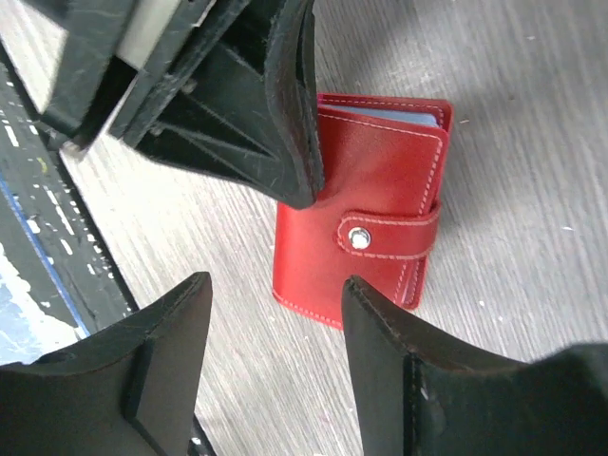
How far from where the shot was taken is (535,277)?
193mm

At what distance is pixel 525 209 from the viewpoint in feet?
0.604

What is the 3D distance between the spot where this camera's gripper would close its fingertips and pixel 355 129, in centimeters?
7.1

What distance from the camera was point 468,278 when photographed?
204 mm

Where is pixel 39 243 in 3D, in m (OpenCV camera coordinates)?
(-0.207, 0.012, 0.309)

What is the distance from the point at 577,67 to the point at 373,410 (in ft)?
0.488

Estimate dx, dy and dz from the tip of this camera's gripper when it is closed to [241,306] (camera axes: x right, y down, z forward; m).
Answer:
(-0.029, 0.030, 0.113)

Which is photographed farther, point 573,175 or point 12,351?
point 12,351

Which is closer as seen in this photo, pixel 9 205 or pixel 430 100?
pixel 430 100

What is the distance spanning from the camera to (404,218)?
0.175 m

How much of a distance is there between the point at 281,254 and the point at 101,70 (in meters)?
0.129

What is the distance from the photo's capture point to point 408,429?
7.4cm

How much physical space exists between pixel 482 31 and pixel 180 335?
160mm

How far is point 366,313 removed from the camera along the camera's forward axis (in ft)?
0.353

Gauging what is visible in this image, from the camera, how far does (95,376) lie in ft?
0.189

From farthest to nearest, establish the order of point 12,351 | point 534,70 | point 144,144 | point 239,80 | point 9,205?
point 12,351, point 9,205, point 534,70, point 144,144, point 239,80

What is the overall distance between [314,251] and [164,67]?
0.118 metres

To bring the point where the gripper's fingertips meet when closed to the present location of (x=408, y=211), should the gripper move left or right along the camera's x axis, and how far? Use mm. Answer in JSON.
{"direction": "right", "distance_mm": 54}

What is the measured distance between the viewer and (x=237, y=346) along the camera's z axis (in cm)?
27.5

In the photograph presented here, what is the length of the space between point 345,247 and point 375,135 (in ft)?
0.168

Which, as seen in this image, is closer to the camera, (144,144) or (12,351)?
(144,144)

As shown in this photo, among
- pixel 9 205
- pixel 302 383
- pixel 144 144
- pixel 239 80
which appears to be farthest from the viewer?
pixel 9 205

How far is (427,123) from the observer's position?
17.6 centimetres

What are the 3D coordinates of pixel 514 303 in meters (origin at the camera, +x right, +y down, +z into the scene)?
(0.101, 0.036, 0.201)

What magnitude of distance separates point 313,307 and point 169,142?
10.5 centimetres

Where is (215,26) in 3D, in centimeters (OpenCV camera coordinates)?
(-2.0, -4.5, 9.0)

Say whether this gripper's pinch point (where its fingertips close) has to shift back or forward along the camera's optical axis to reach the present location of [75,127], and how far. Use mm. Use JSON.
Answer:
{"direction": "back", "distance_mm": 32}
